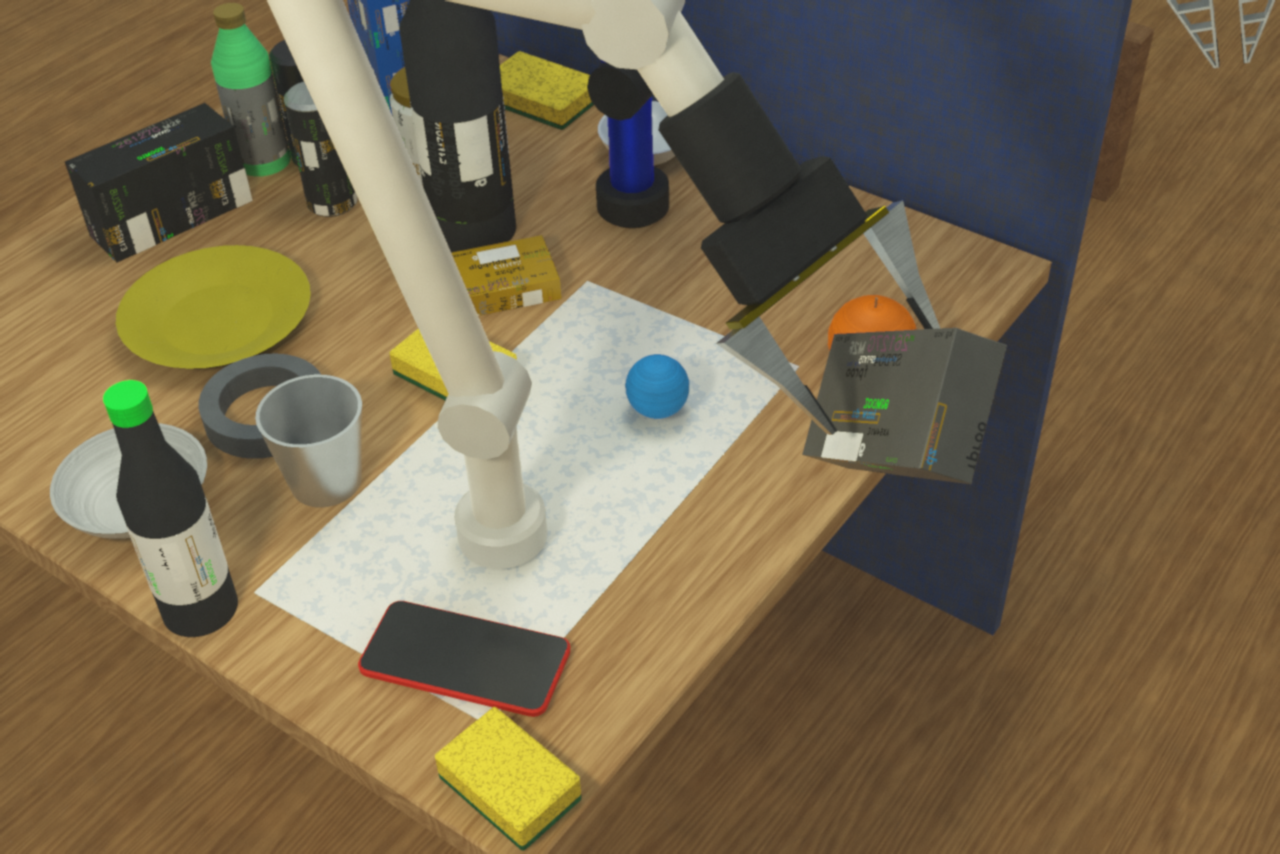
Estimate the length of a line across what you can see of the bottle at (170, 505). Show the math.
True size ~ 5.9 cm
Endpoints: (125, 522), (203, 493)
Apparent size = sqrt((203 - 125)**2 + (522 - 493)**2) = 83 px
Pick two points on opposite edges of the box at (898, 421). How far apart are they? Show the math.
True size ~ 9.7 cm
Endpoints: (885, 472), (922, 329)
Apparent size = sqrt((922 - 885)**2 + (472 - 329)**2) = 148 px
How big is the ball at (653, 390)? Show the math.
True size ~ 5.4 cm
Endpoints: (635, 409), (679, 364)
Apparent size = sqrt((679 - 635)**2 + (409 - 364)**2) = 63 px
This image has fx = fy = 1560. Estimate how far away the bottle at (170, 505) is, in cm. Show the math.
Distance from the camera = focal length * true size / apparent size = 1560 * 5.9 / 83 = 110.9 cm
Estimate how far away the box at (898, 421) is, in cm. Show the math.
Distance from the camera = focal length * true size / apparent size = 1560 * 9.7 / 148 = 102.2 cm
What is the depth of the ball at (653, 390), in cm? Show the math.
Distance from the camera = focal length * true size / apparent size = 1560 * 5.4 / 63 = 133.7 cm
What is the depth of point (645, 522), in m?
1.287
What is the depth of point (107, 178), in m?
1.506
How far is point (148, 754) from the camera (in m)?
1.864
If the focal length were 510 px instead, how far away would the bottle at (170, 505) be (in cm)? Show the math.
Distance from the camera = focal length * true size / apparent size = 510 * 5.9 / 83 = 36.3 cm
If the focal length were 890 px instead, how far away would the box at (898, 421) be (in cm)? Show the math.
Distance from the camera = focal length * true size / apparent size = 890 * 9.7 / 148 = 58.3 cm
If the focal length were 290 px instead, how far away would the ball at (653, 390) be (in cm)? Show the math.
Distance from the camera = focal length * true size / apparent size = 290 * 5.4 / 63 = 24.9 cm
